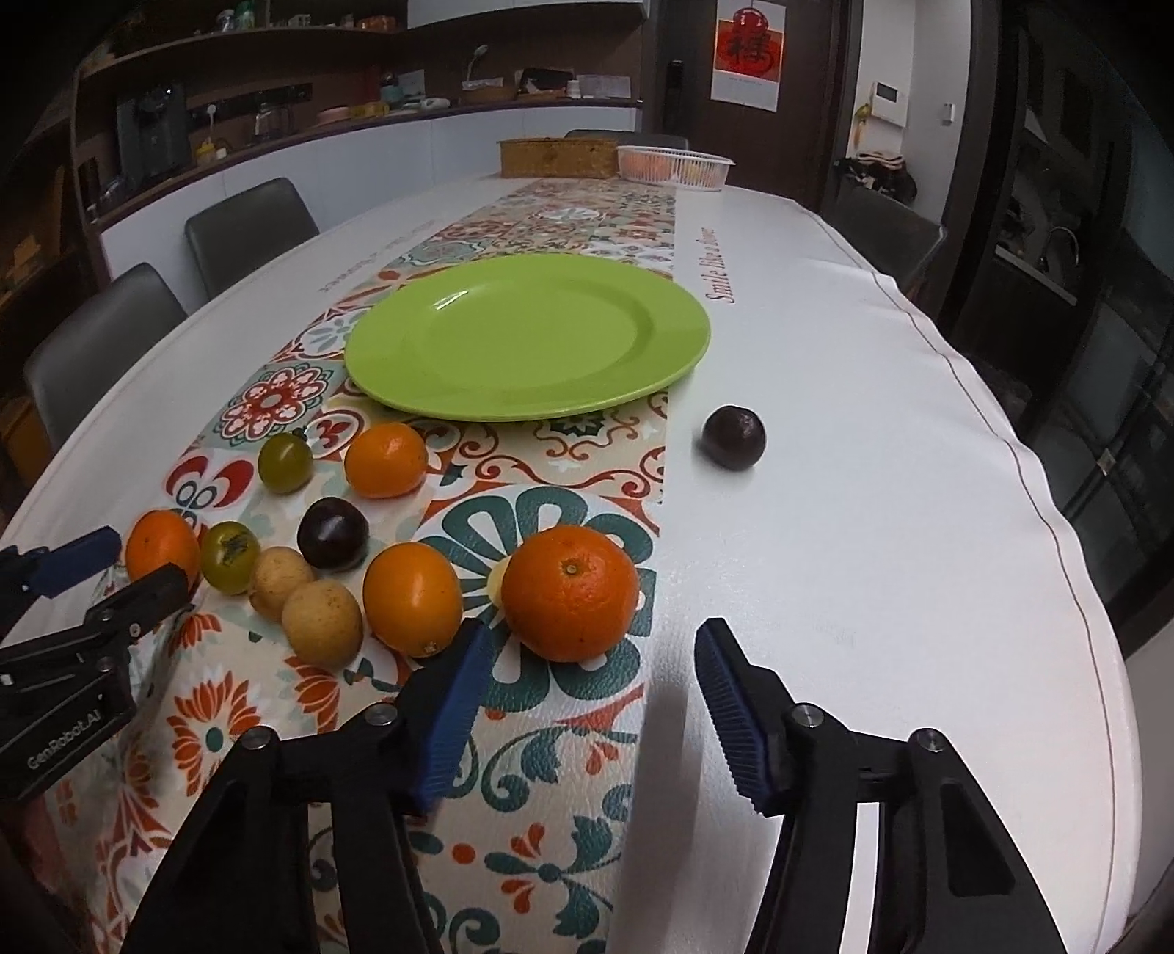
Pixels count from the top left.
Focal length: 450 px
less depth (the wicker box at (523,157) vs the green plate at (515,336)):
green plate
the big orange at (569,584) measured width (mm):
39
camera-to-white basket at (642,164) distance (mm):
748
